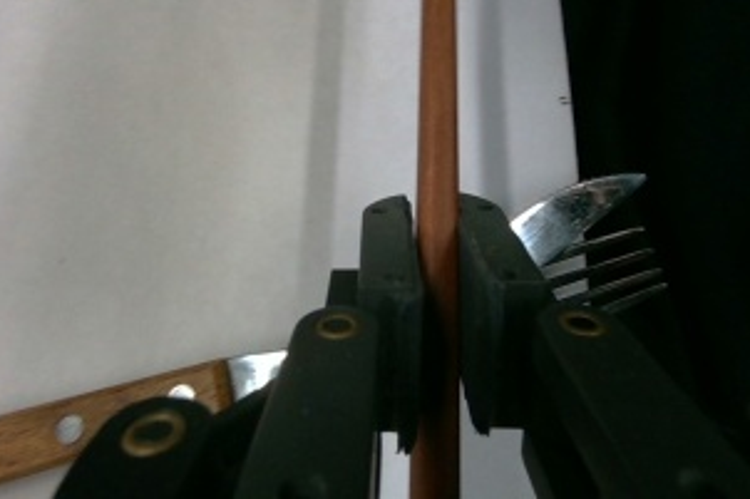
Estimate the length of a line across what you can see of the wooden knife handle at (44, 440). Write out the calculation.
Actual size ≈ 1.4 cm
Endpoints: (36, 407), (51, 464)
Size in pixels = sqrt((51 - 36)^2 + (464 - 407)^2) = 59 px
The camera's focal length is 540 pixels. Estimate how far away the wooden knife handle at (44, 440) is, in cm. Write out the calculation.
Distance = focal length * actual size / size in pixels = 540 * 1.4 / 59 = 12.8 cm
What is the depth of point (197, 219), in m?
0.151
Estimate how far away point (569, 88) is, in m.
0.160
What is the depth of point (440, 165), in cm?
9.8
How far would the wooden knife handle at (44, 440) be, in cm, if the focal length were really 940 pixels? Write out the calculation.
Distance = focal length * actual size / size in pixels = 940 * 1.4 / 59 = 22.3 cm
